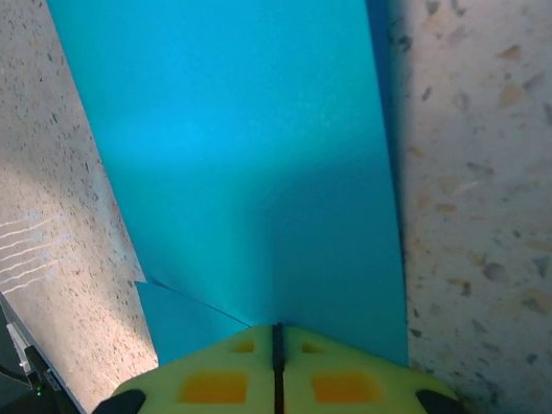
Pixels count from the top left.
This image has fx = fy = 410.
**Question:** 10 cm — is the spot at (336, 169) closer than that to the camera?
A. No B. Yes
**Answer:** B.

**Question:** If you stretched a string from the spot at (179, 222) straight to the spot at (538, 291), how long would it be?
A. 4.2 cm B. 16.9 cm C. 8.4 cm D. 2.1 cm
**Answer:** C.

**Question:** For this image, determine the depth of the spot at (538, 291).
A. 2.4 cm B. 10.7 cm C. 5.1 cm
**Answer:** C.

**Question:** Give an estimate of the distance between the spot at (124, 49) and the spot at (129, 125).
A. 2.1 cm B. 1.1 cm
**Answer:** A.

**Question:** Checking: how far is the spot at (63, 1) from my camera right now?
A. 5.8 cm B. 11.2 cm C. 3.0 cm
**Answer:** B.

